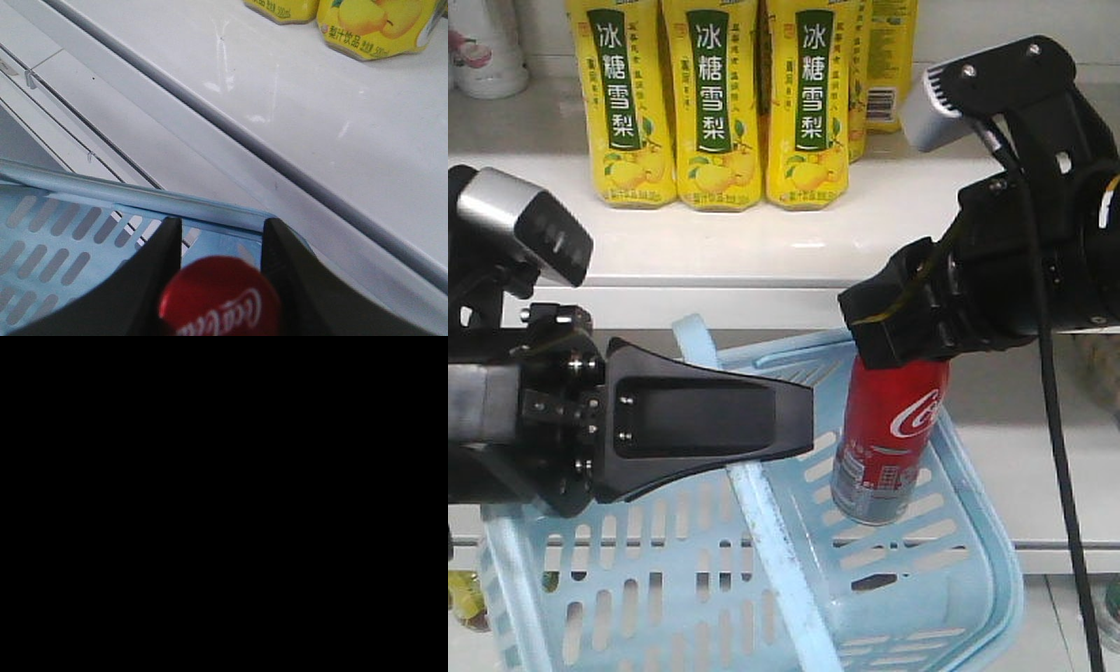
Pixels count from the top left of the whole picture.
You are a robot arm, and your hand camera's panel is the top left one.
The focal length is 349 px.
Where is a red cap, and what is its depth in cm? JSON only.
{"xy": [220, 300], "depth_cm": 7.6}
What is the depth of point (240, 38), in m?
0.241
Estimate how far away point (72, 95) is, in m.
0.630
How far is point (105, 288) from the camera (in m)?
0.074
